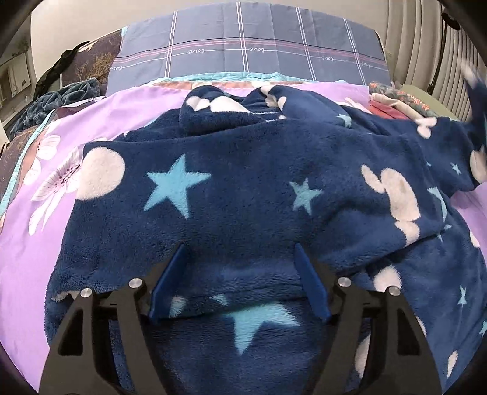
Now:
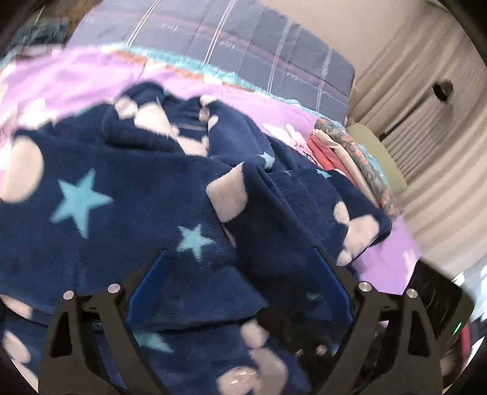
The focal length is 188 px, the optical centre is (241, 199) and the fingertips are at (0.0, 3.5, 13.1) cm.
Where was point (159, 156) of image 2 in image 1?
[247, 128]
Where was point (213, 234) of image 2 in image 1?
[320, 184]
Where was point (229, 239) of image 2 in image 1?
[335, 185]
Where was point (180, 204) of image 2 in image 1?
[281, 163]
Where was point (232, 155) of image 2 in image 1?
[314, 119]
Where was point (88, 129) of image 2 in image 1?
[164, 130]
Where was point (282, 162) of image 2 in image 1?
[358, 121]
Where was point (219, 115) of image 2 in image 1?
[285, 95]
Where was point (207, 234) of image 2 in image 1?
[314, 186]
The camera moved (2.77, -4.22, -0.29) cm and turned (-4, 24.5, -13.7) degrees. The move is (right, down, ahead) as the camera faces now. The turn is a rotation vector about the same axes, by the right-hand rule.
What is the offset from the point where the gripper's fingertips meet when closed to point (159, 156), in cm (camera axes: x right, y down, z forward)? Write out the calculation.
Match in image 1: (247, 128)
Lens distortion: small
Corrected for the turn = (247, 128) rotated by (4, -24.5, 13.7) degrees = (183, 101)
Shift in y = 101 - 156 = -55 px
Pixels from centre = 101 - 199 = -98 px
Depth = (focal length * move down - pixels from centre * move ahead) / shift = (188 * (-4.22) - (-98) * (-0.29)) / (-55) = (-793.36 - 28.42) / (-55) = -821.78 / (-55) = 14.9 cm
Right of the camera ~ -7.1 cm
Down from the camera ~ -3.7 cm
From the fingertips = (right, down, depth) - fingertips = (-7.1, -3.7, 14.9) - (0.0, 3.5, 13.1) = (-7.1, -7.2, 1.8) cm
Between the fingers? no
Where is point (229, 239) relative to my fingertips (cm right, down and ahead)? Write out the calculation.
Match in image 1: (335, 185)
Lens distortion: small
Corrected for the turn = (335, 185) rotated by (4, -24.5, 13.7) degrees = (251, 185)
Shift in y = 185 - 239 = -54 px
Pixels from centre = 185 - 199 = -14 px
Depth = (focal length * move down - pixels from centre * move ahead) / shift = (188 * (-4.22) - (-14) * (-0.29)) / (-54) = (-793.36 - 4.06) / (-54) = -797.42 / (-54) = 14.8 cm
Right of the camera = (x - centre x) * depth / focal length = (229 - 241) * 14.8 / 188 = -0.9 cm
Down from the camera = (y - centre y) * depth / focal length = (239 - 199) * 14.8 / 188 = 3.1 cm
From the fingertips = (right, down, depth) - fingertips = (-0.9, 3.1, 14.8) - (0.0, 3.5, 13.1) = (-0.9, -0.4, 1.7) cm
Between the fingers? no
